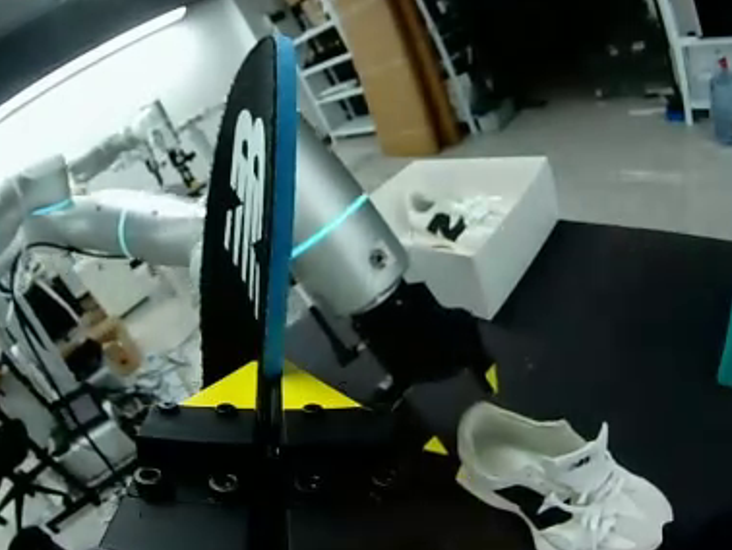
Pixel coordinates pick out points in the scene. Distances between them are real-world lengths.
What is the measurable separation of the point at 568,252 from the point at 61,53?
4.917 metres

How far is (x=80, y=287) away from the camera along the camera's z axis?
3.643m

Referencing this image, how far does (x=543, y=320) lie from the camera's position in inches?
24.58

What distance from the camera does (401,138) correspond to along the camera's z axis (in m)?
3.694

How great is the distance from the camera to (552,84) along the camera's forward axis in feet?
11.919

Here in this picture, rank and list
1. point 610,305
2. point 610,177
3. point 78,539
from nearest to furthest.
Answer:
point 610,305
point 78,539
point 610,177

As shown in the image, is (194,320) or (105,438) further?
(194,320)

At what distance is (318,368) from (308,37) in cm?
447.1

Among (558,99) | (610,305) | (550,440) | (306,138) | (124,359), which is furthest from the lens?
(558,99)

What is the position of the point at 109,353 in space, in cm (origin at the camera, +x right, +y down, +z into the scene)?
(-169.1, 59.3, 235.7)

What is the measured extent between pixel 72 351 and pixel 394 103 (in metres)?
3.257

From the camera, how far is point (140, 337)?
2.898 m

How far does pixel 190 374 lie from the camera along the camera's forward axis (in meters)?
2.171

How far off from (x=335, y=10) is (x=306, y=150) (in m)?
3.815

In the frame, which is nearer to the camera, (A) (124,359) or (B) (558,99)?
(A) (124,359)

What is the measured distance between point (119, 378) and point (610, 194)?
3.000m

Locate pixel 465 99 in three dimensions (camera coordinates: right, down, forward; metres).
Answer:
(0.943, -1.487, 3.327)

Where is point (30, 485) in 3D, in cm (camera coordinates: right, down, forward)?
(-169.7, 127.0, 146.6)

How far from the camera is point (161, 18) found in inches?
141.84

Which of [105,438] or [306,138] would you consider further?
[105,438]

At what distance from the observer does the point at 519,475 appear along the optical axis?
1.253 feet

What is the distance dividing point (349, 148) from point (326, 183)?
4.633m

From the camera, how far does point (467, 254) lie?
61.1 centimetres
